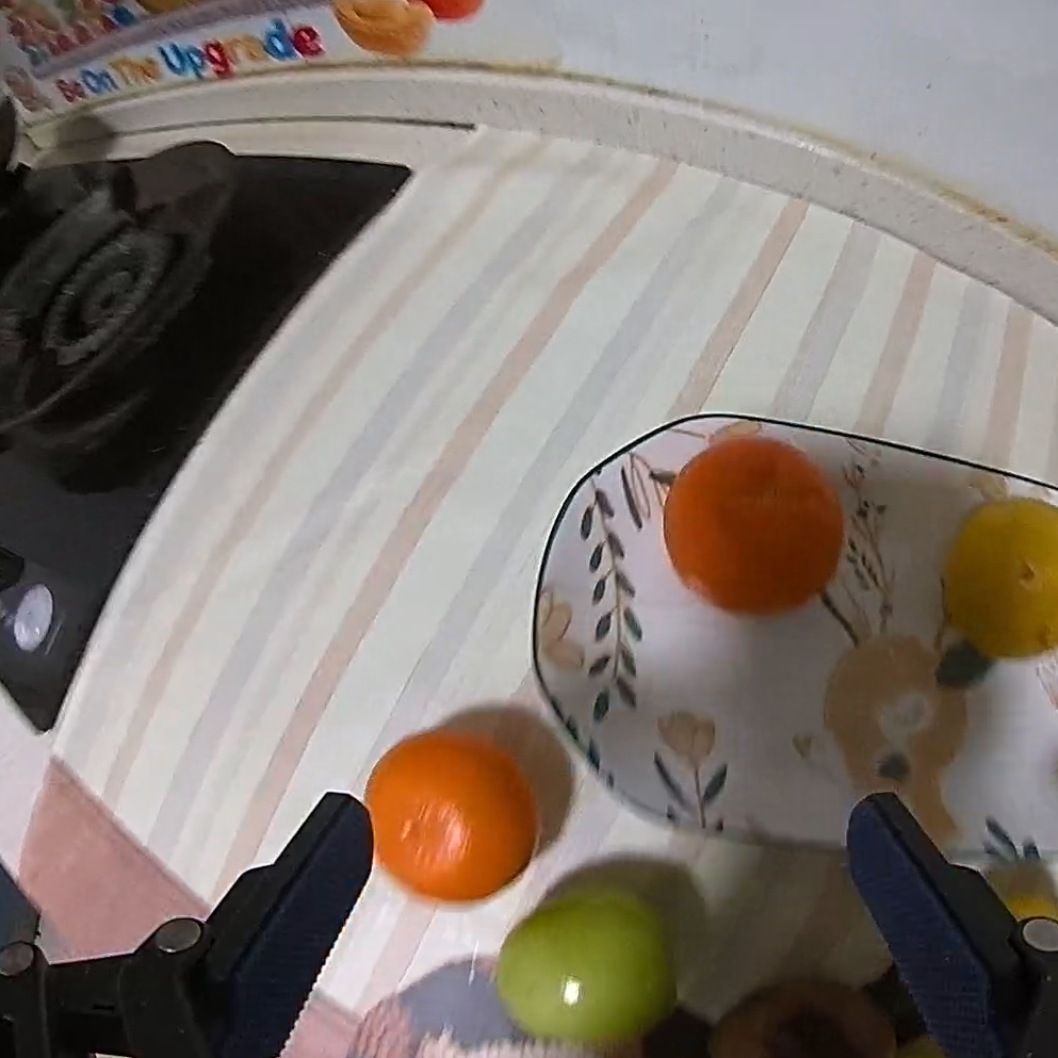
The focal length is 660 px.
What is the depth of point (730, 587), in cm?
21.5
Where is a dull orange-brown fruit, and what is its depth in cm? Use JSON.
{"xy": [752, 523], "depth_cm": 20.8}
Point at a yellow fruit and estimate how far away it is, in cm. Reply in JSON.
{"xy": [1019, 567], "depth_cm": 19.6}
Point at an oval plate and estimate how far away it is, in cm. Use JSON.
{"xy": [717, 720], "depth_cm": 24.2}
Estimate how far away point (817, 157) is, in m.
0.283
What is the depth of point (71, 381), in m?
0.267
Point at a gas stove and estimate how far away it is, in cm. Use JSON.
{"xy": [83, 336], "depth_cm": 30.0}
